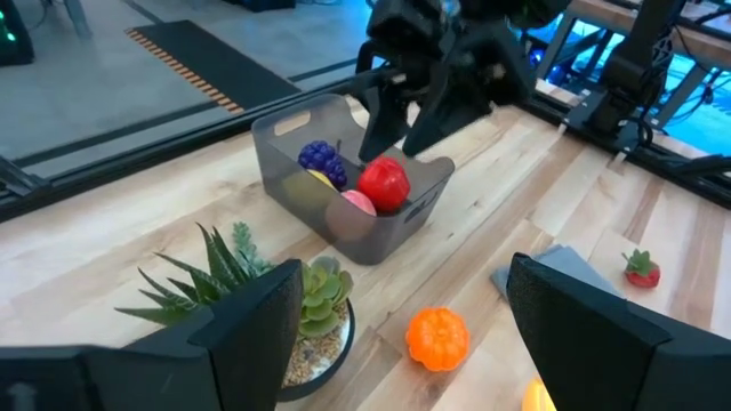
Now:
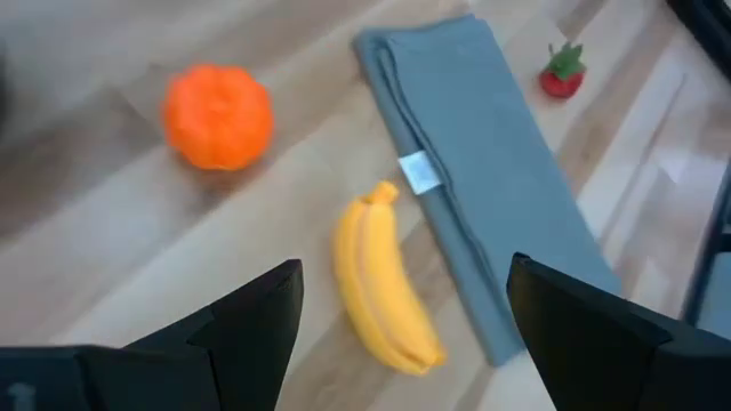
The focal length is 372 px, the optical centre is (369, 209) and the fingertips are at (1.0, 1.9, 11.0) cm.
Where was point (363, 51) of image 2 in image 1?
[499, 281]
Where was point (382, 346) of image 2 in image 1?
out of view
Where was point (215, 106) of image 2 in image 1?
[440, 332]
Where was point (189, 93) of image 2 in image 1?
[425, 326]
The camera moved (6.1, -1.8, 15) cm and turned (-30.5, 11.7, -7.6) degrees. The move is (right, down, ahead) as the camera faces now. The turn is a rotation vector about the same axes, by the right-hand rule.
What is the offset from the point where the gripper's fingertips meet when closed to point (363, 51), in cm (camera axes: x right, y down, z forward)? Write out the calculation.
In image 1: (499, 281)
Lens distortion: small
Without the rotation = (499, 281) rotated by (30.5, -11.7, 7.6) degrees = (423, 90)
Parallax in x = 423 - 363 = 60 px
Pixels from centre = 423 - 369 = 54 px
Depth = (focal length * move right - pixels from centre * move ahead) / parallax = (372 * 6.1 - 54 * 15) / 60 = (2269.2 - 810) / 60 = 1459.2 / 60 = 24.3 cm
Right of the camera = (x - centre x) * depth / focal length = (363 - 369) * 24.3 / 372 = -0.4 cm
Down from the camera = (y - centre y) * depth / focal length = (51 - 209) * 24.3 / 372 = -10.3 cm
Offset = (right, down, depth) - fingertips = (-0.4, -10.3, 24.3) - (1.0, 1.9, 11.0) = (-1.4, -12.2, 13.3) cm
If I closed now, would that point be between the fingertips? no
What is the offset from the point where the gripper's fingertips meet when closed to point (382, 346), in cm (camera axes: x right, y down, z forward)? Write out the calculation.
In image 1: out of view, so can't triangulate
Depth: about 18.0 cm
Right of the camera = (x - centre x) * depth / focal length = (382 - 369) * 18.0 / 372 = 0.6 cm
Down from the camera = (y - centre y) * depth / focal length = (346 - 209) * 18.0 / 372 = 6.6 cm
Offset = (right, down, depth) - fingertips = (0.6, 6.6, 18.0) - (1.0, 1.9, 11.0) = (-0.4, 4.7, 7.0) cm
If I closed now, would that point be between the fingertips? no
